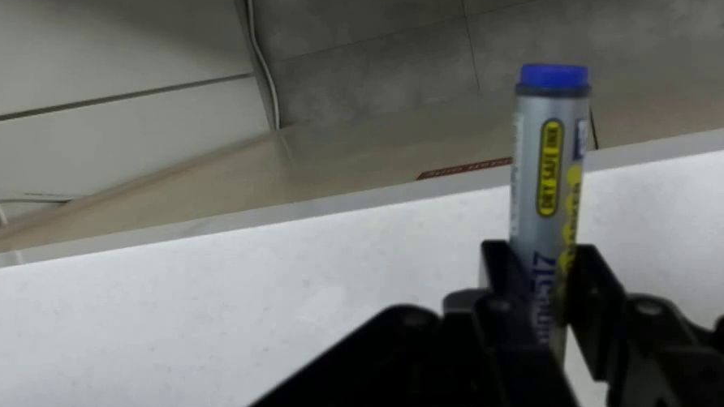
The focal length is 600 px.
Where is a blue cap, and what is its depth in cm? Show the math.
Pixel: (541, 74)
Edge pixels: (520, 76), (588, 76)
Apparent span = 588 - 520 = 68 px
Physical span ≈ 1.6 cm
Distance from the camera = focal length * physical span / apparent span = 600 * 1.6 / 68 = 14.1 cm
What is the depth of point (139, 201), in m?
0.580
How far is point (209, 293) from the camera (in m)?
0.330
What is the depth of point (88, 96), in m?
0.735
